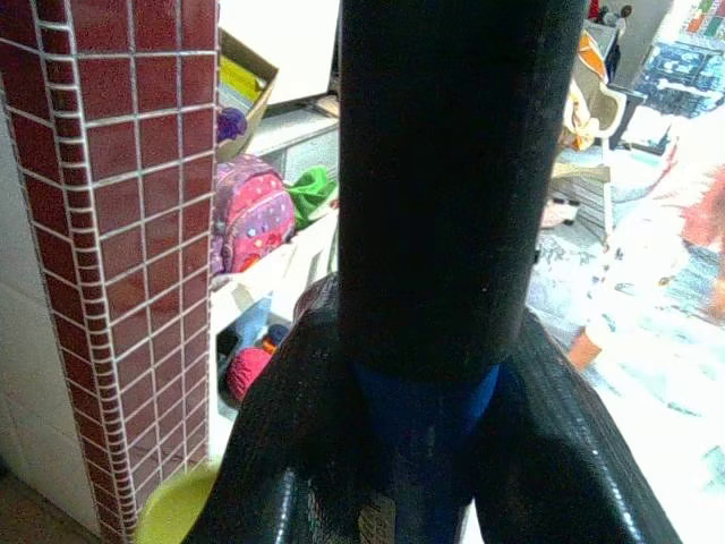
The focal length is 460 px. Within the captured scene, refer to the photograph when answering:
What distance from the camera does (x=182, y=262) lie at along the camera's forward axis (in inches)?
20.34

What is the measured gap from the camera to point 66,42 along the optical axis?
31.0 centimetres

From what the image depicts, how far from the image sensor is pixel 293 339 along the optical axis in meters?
0.067

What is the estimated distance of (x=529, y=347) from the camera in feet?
0.213

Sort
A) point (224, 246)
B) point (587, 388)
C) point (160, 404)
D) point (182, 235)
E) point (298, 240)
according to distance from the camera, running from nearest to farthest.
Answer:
1. point (587, 388)
2. point (182, 235)
3. point (160, 404)
4. point (224, 246)
5. point (298, 240)

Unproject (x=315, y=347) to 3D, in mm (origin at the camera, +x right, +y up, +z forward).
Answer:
(-6, -12, 64)

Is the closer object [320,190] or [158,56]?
[158,56]

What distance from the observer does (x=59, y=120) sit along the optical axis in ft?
1.094

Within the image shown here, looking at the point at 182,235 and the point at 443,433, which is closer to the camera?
the point at 443,433

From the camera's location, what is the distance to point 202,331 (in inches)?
24.40

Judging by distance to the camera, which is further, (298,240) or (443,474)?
(298,240)

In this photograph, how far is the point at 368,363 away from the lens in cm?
6.0

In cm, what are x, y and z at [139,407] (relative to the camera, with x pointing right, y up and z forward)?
(-26.7, -17.2, 55.4)

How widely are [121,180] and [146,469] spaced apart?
17.21 inches

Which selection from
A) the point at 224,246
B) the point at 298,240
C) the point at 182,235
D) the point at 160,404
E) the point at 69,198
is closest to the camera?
the point at 69,198

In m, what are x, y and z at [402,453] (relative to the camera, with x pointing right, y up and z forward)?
(0.006, -0.027, 0.065)

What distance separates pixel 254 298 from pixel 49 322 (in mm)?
372

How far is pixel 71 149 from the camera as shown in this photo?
1.138 feet

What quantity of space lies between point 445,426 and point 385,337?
0.016 meters

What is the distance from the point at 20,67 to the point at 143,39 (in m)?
0.086

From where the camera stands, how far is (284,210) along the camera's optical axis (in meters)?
0.858

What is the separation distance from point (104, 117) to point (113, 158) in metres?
0.035

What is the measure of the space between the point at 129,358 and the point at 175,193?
0.620 feet
